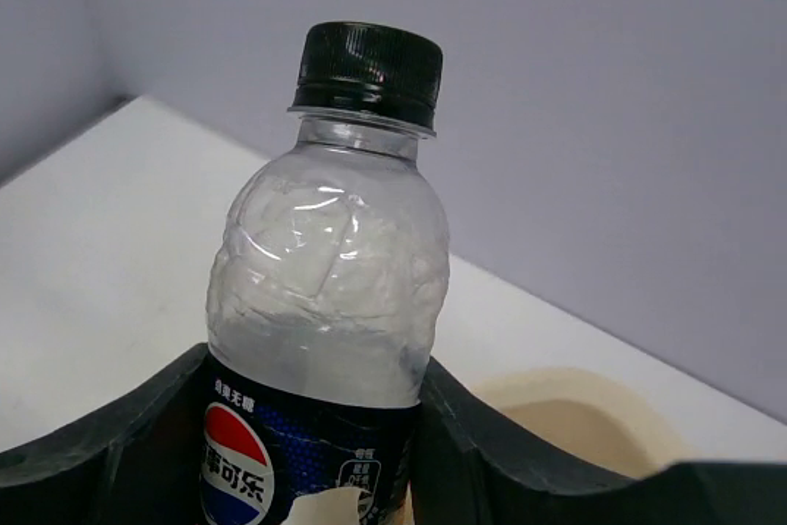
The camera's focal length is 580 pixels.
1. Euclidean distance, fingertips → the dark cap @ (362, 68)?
7.3 cm
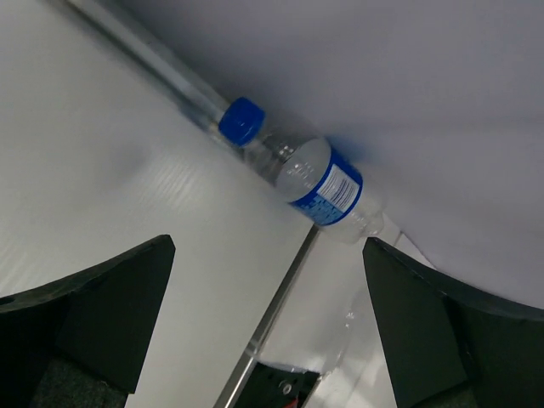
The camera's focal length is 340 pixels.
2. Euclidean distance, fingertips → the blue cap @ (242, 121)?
10.3 cm
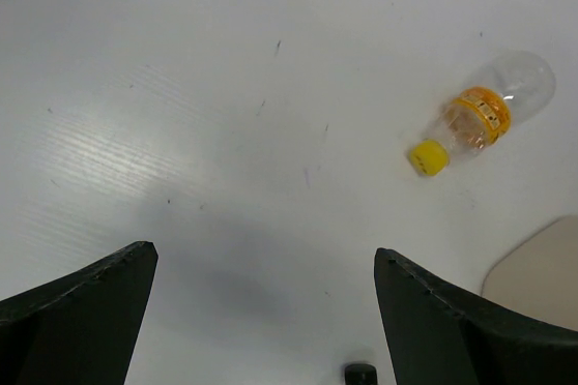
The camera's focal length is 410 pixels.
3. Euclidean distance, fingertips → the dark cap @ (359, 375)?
26.7 cm
